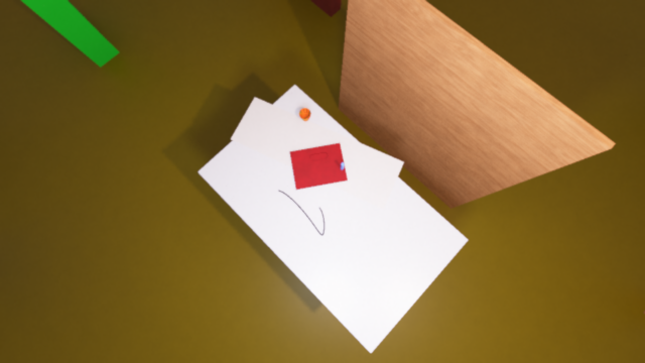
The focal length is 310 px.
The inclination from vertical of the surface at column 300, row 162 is 90 deg.
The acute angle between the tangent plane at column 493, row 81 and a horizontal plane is 90 deg.
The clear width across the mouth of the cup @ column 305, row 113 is 2 inches.
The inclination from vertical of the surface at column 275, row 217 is 90 deg.
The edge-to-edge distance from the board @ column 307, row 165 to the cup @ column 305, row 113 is 5 inches.
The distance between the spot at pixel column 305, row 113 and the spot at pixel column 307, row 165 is 9 inches.
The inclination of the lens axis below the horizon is 76 deg.
